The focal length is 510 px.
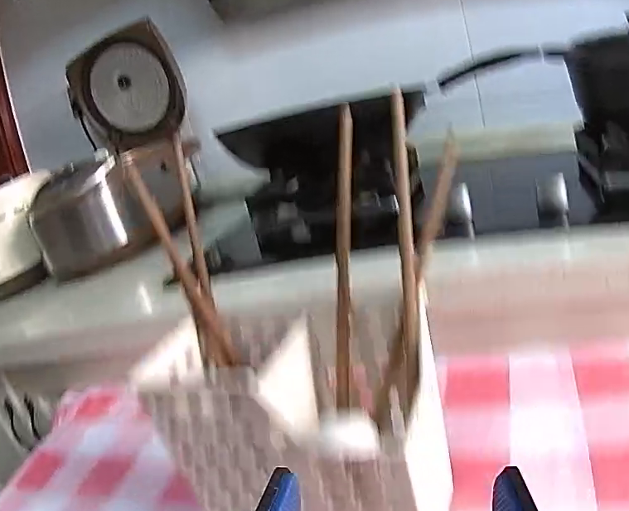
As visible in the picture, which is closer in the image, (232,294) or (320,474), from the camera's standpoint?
(320,474)

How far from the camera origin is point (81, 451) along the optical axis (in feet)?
1.588

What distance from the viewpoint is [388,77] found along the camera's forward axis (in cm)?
94.2

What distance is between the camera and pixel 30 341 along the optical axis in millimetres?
624

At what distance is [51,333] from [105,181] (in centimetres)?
28.9

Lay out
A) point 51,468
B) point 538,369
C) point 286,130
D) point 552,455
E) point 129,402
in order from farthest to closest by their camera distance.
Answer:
point 286,130 > point 129,402 > point 51,468 > point 538,369 > point 552,455

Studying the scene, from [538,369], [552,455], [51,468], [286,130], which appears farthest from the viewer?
[286,130]

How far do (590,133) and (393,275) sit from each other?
39.1 cm

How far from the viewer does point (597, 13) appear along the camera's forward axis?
2.536 feet

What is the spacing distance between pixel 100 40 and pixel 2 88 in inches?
20.14

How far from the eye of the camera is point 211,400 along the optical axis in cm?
23.9

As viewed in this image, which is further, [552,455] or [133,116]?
[133,116]

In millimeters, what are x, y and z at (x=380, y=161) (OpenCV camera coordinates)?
(85, -127, 671)

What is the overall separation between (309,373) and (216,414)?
6.6 cm

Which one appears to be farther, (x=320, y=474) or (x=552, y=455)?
(x=552, y=455)

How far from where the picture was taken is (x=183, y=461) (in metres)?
0.271

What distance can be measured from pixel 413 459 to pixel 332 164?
0.509 m

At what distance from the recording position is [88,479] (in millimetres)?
432

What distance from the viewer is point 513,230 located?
1.546 feet

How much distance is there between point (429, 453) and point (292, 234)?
0.434 metres

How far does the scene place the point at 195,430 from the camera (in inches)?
9.99

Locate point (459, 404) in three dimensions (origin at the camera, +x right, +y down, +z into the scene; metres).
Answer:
(0.117, 0.120, 0.391)

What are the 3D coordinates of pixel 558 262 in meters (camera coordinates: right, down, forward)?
(0.197, 0.000, 0.385)
